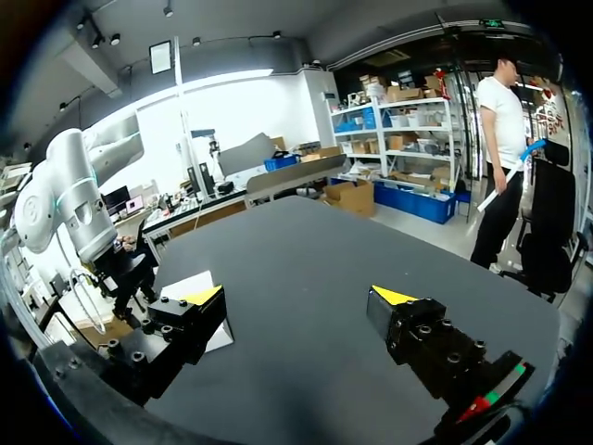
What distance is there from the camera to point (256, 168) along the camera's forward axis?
9.656ft

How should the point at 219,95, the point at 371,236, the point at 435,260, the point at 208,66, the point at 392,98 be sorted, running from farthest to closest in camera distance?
1. the point at 219,95
2. the point at 208,66
3. the point at 392,98
4. the point at 371,236
5. the point at 435,260

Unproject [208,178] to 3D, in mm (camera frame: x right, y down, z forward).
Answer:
(-757, -375, 1496)

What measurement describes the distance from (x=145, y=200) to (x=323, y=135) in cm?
354.2

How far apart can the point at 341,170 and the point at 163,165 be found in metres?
2.907

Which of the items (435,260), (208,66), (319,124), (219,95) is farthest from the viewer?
(319,124)

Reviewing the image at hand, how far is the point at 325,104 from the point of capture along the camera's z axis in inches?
134.00

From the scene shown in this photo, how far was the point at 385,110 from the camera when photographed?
243.0 centimetres

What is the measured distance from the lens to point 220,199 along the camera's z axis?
1488 mm

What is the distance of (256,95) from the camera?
3.073 meters

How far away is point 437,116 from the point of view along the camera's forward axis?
71.81 inches

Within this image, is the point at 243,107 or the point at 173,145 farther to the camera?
the point at 243,107

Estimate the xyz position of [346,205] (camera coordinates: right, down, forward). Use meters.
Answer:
(0.541, -0.198, 2.148)

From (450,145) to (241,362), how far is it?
99.59 inches

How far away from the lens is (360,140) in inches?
120.40

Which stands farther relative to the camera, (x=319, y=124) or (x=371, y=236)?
(x=319, y=124)

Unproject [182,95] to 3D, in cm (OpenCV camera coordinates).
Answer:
(-91.6, -99.7, 108.7)

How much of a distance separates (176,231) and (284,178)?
1.251 metres

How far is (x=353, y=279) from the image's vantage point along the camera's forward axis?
0.367 metres

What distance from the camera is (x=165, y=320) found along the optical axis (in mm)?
62

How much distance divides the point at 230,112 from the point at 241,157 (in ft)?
3.054

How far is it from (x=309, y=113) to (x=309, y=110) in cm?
5.9
